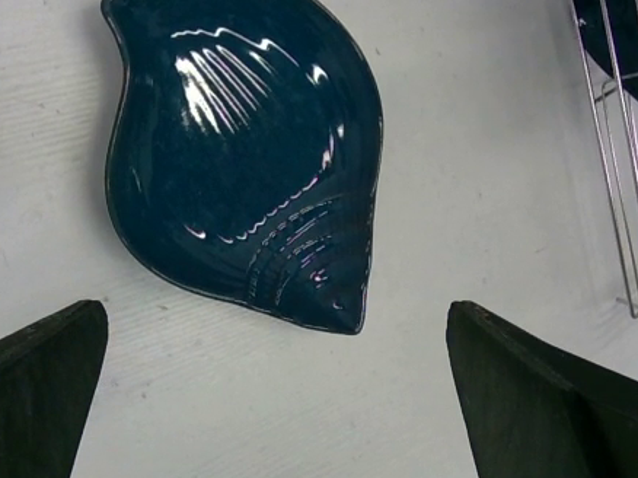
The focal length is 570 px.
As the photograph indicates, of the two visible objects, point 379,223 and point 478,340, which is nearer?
point 478,340

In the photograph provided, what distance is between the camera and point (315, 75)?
291 mm

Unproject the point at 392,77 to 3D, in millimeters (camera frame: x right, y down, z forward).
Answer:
(46, -100, 359)

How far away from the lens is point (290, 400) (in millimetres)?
349

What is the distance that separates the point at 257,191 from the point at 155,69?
0.245 ft

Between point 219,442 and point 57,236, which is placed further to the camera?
point 219,442

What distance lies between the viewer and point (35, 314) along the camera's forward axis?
10.59 inches

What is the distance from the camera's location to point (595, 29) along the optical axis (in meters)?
0.410

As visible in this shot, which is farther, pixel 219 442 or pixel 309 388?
pixel 309 388

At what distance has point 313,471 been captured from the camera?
36.5 cm

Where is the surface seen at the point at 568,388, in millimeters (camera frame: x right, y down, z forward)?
(38, 23, 87)

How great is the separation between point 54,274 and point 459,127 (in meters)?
0.272

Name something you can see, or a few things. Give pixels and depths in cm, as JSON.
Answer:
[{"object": "shell-shaped dark blue plate", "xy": [245, 140], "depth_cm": 27.7}]

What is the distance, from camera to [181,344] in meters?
0.309

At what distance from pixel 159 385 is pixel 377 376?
0.488 ft

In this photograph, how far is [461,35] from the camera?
1.259 ft

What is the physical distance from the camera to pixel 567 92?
1.454 ft

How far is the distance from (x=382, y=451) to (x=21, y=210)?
0.910ft
